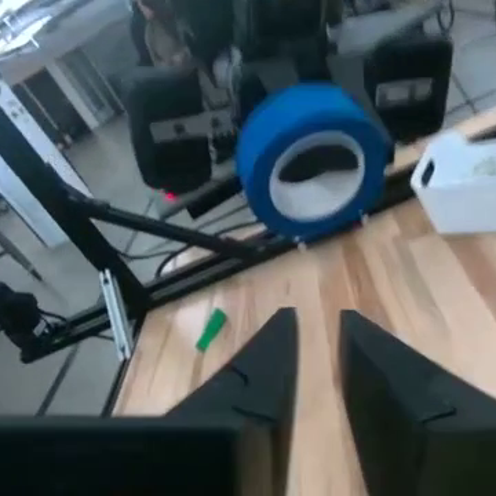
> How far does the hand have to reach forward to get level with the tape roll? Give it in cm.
approx. 8.3 cm
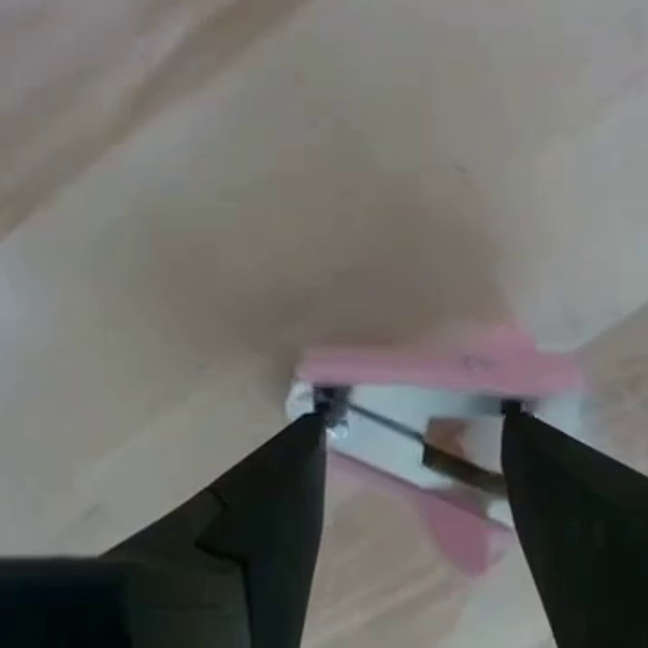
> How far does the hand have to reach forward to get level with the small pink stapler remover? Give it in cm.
approx. 1.7 cm
